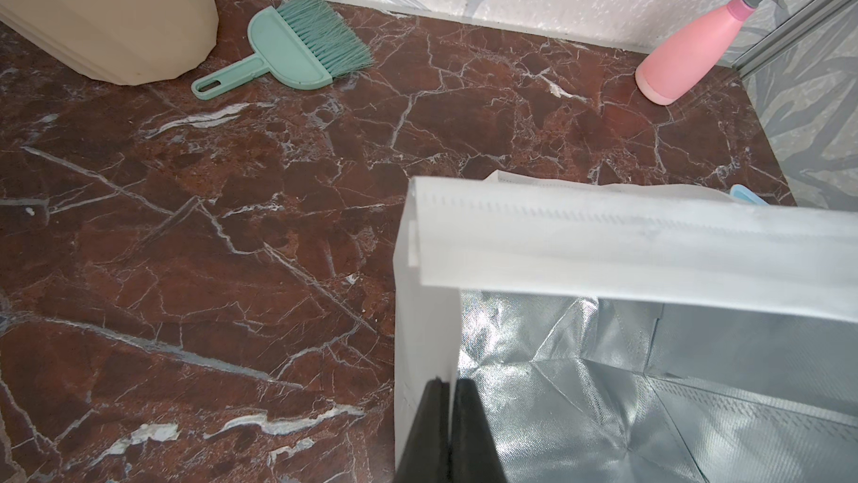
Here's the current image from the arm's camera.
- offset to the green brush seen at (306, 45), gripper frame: Left 0.179m / up 0.087m / forward 0.378m.
